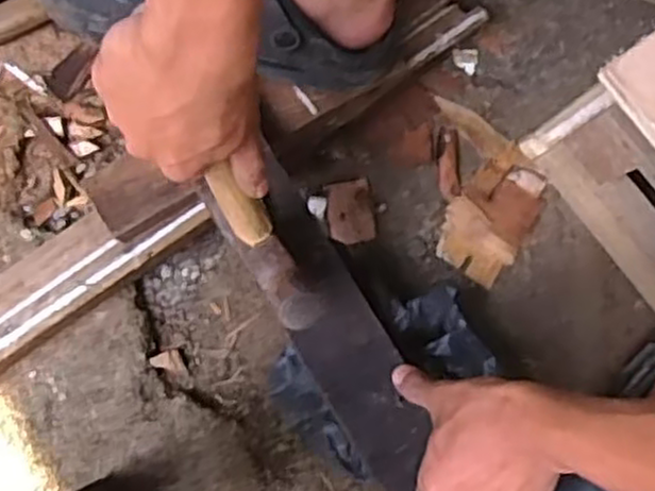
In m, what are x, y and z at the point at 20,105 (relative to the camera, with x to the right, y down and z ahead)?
(-0.272, -0.125, 0.708)

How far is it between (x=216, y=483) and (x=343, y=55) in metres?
0.361

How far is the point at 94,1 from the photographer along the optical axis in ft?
1.726

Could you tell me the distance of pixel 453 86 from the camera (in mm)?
730

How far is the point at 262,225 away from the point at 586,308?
0.345m

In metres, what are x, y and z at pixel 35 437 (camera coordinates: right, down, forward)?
(-0.240, 0.158, 0.668)

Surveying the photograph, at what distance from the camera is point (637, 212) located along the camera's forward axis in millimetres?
661

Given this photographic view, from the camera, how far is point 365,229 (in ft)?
2.377

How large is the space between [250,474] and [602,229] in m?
0.369

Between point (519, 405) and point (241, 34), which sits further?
point (519, 405)

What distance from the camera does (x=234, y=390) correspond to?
0.698 m

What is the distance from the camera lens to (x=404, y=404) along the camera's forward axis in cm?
57.6

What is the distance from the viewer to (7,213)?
0.698 meters

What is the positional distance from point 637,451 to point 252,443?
0.380 metres

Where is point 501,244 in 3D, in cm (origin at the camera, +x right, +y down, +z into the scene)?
(15.7, -0.1, 70.8)

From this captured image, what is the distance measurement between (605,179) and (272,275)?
1.035ft

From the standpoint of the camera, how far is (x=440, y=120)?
2.368 feet

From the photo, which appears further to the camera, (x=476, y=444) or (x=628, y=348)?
(x=628, y=348)

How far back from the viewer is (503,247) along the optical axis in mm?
709

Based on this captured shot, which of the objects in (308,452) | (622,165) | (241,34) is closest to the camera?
(241,34)

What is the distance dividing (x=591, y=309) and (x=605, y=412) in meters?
0.332

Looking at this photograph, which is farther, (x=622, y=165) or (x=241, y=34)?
(x=622, y=165)

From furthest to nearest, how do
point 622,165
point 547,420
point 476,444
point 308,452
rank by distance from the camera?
point 308,452 > point 622,165 > point 476,444 > point 547,420
